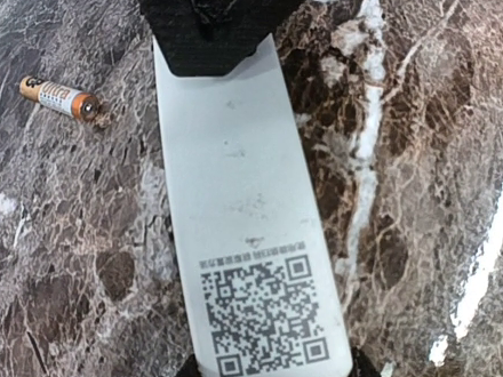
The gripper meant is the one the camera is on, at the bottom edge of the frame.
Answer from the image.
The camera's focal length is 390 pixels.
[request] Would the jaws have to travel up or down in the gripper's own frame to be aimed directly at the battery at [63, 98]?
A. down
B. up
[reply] B
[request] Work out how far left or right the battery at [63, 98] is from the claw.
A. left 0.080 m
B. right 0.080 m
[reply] A
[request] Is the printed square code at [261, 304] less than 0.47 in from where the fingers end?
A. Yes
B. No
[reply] B
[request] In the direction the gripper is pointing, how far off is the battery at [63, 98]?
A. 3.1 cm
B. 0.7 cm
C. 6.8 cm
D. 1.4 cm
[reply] C
